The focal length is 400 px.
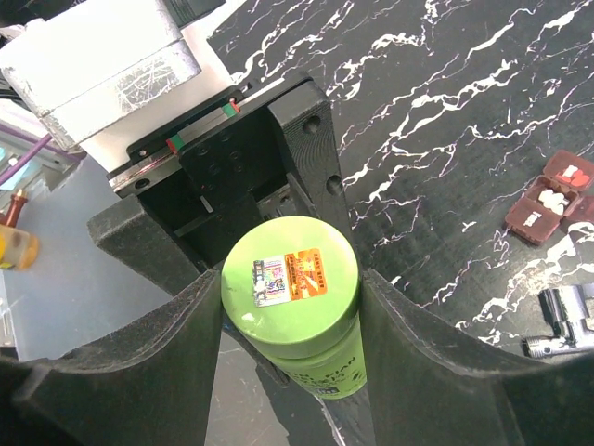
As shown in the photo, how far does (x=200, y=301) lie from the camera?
4.30 inches

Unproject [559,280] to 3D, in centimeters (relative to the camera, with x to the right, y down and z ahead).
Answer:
(24.1, 5.2, 36.6)

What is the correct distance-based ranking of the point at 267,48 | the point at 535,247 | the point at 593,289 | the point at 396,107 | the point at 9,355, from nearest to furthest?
the point at 593,289
the point at 535,247
the point at 396,107
the point at 267,48
the point at 9,355

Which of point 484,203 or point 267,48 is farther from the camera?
point 267,48

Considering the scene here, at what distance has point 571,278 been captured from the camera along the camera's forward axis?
1.189 ft

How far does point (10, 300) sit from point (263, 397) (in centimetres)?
53.2

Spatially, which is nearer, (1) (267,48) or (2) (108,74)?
(2) (108,74)

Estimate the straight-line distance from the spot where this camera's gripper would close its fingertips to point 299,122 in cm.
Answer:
5.9

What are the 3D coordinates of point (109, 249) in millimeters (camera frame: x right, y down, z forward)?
(-68, 10, 144)

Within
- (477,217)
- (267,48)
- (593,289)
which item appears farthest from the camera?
(267,48)

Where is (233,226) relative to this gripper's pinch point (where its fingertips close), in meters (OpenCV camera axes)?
(-0.031, -0.019, 0.061)

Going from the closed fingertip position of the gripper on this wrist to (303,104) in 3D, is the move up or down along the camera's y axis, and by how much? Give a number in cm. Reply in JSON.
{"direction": "up", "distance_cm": 6.5}

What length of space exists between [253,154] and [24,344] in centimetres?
68.4

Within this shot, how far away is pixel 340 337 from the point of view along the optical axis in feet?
0.46

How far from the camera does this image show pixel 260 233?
14.9 cm

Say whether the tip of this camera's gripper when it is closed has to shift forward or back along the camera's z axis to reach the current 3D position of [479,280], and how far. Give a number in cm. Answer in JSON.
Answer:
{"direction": "forward", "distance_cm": 24.5}

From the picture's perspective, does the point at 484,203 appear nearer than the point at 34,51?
No

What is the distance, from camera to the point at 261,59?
0.60m

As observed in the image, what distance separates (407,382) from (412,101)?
1.465ft

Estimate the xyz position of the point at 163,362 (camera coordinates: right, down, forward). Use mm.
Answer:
(-27, 28, 80)

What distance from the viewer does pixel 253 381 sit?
18.28 inches

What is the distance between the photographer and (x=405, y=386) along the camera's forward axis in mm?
87

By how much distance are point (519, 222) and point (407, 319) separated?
333mm

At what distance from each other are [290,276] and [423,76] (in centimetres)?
42.1

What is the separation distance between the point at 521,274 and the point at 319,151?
306 millimetres

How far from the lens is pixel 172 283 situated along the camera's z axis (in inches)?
6.64

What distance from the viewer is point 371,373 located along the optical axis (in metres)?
0.12
